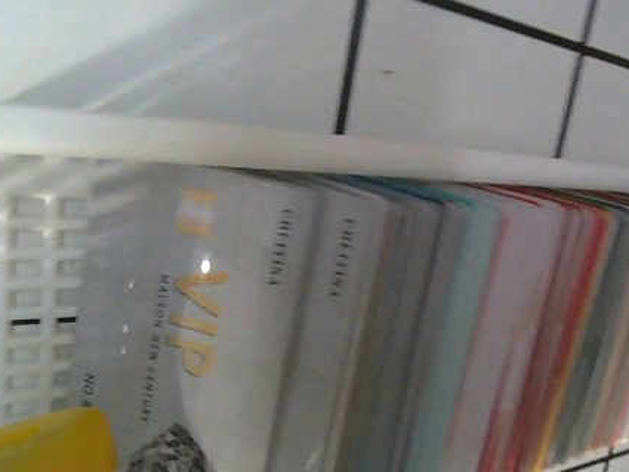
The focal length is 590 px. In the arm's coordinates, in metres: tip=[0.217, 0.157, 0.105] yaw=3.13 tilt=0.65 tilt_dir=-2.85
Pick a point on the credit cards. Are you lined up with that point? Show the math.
Credit cards: pixel (474, 330)
Where the gripper would land, going straight down: (267, 325)
Error right in the picture: about 0.047 m
Error up in the picture: about -0.008 m
Picture right, in the arm's axes = (cos(yaw), sin(yaw)) = (cos(3.13), sin(3.13)) = (-1.000, 0.012)
Picture up, in the arm's axes = (-sin(yaw), cos(yaw)) = (-0.012, -1.000)
Move = error right * picture right + error up * picture up = 0.047 * (-1.000, 0.012) + (-0.008) * (-0.012, -1.000) = (-0.047, 0.009) m
Goal = tip + move = (0.217, 0.157) + (-0.047, 0.009) = (0.170, 0.166) m
Distance to move = sqrt((-0.047)^2 + 0.009^2) = 0.048 m
Lined up (within 0.02 m)? 0.048 >= 0.02, so no
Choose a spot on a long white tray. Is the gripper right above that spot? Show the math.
Long white tray: pixel (280, 138)
Where the gripper would land, going straight down: (267, 325)
Error right in the picture: about 0.007 m
Error up in the picture: about 0.042 m
Picture right, in the arm's axes = (cos(yaw), sin(yaw)) = (cos(3.13), sin(3.13)) = (-1.000, 0.012)
Picture up, in the arm's axes = (-sin(yaw), cos(yaw)) = (-0.012, -1.000)
Move = error right * picture right + error up * picture up = 0.007 * (-1.000, 0.012) + 0.042 * (-0.012, -1.000) = (-0.008, -0.042) m
Goal = tip + move = (0.217, 0.157) + (-0.008, -0.042) = (0.209, 0.115) m
Distance to move = sqrt((-0.008)^2 + (-0.042)^2) = 0.043 m
Lined up (within 0.02 m)? 0.043 >= 0.02, so no
